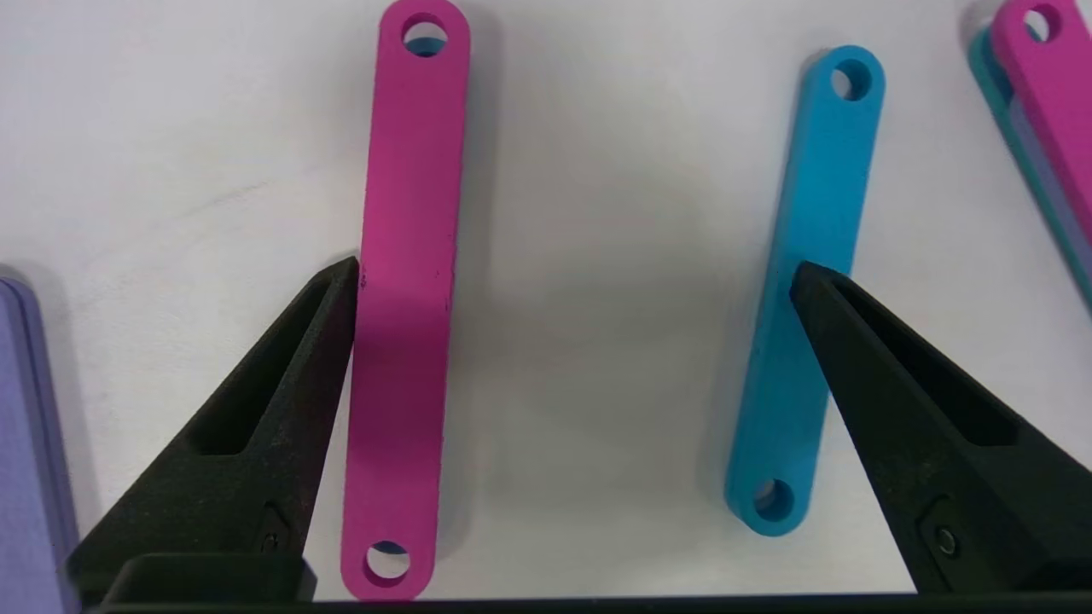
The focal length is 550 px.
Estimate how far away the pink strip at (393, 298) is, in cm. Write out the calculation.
Physical span ≈ 2.0 cm
Endpoints: (357, 296), (452, 303)
Span in the image = √((452 − 357)² + (303 − 296)²) = 95 px
Distance from the camera = focal length × physical span ÷ span in the image = 550 × 2.0 ÷ 95 = 11.6 cm
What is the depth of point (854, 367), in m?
0.097
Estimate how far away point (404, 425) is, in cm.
11.6
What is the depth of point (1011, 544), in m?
0.065
